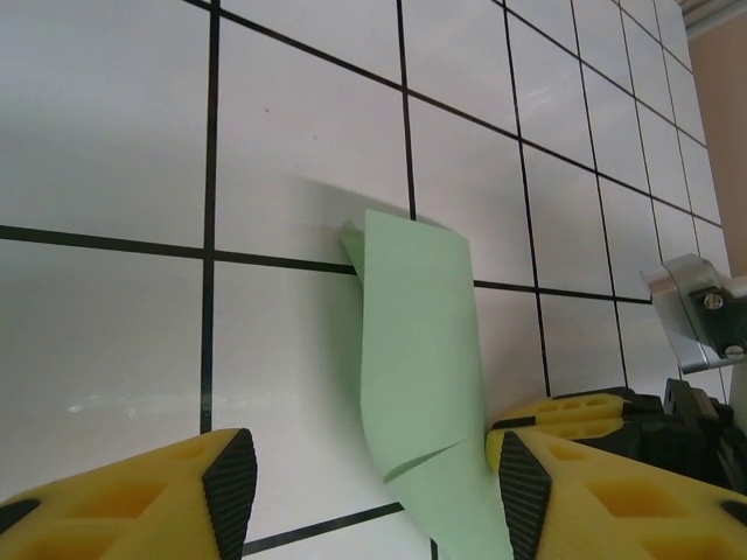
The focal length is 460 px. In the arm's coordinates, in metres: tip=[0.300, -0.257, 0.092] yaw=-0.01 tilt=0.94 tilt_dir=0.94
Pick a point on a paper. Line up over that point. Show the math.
Paper: pixel (420, 351)
Where the gripper would land: (225, 430)
Error right in the image: about 0.088 m
Error up in the image: about 0.033 m
Image right, in the arm's axes = (cos(yaw), sin(yaw)) = (cos(-0.01), sin(-0.01)) = (1.000, -0.010)
Image up, in the arm's axes = (-sin(yaw), cos(yaw)) = (0.010, 1.000)
Move = error right * image right + error up * image up = 0.088 * (1.000, -0.010) + 0.033 * (0.010, 1.000) = (0.088, 0.032) m
New position = tip + move = (0.300, -0.257) + (0.088, 0.032) = (0.388, -0.225) m
Distance to move = sqrt(0.088^2 + 0.032^2) = 0.094 m
Lined up to begin with (within 0.02 m)? 0.094 >= 0.02, so no
